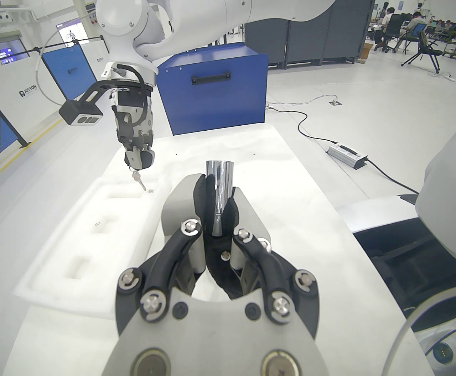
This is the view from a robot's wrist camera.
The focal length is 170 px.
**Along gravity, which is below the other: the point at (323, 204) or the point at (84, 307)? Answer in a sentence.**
Of the point at (323, 204) and the point at (84, 307), the point at (323, 204) is lower.

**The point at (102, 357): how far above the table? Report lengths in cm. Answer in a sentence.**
The point at (102, 357) is 0.0 cm above the table.

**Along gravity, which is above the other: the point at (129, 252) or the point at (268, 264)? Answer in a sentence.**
Of the point at (129, 252) and the point at (268, 264), the point at (268, 264) is higher.

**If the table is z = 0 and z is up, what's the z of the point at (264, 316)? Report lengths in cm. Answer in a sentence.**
The point at (264, 316) is 21.8 cm above the table.

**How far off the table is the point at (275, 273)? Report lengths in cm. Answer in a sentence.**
Measured up from the table, the point at (275, 273) is at 21.5 cm.

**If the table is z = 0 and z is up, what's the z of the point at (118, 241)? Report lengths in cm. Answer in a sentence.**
The point at (118, 241) is 3.2 cm above the table.

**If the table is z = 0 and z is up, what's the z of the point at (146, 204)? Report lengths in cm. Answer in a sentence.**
Measured up from the table, the point at (146, 204) is at 2.9 cm.

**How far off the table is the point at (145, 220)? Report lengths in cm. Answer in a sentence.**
The point at (145, 220) is 3.0 cm above the table.

